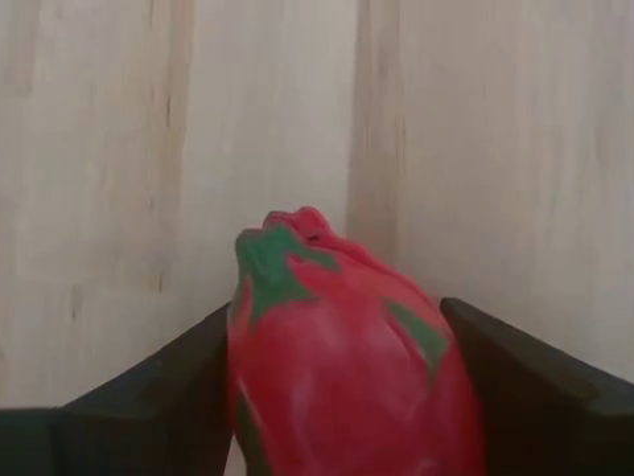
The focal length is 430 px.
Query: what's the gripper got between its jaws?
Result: a red and green fruit-like object
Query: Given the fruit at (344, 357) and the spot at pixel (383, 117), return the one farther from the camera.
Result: Seen from the camera, of the fruit at (344, 357) and the spot at pixel (383, 117) the further one is the spot at pixel (383, 117).
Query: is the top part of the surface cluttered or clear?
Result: clear
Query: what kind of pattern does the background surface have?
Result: light wood grain in strips
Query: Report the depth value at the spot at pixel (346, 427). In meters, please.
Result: The distance between the lens and the spot at pixel (346, 427) is 0.073 meters.
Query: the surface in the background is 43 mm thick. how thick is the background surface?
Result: 43 mm
